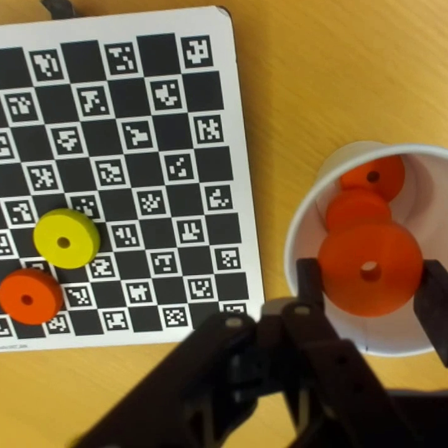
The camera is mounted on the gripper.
Question: From this photo, how wide is the orange disc located at (30, 287)?
Answer: Around 1.5 in across.

Question: How far off is the orange disc located at (30, 287) from the yellow disc located at (68, 226)?
Answer: roughly 2.0 in

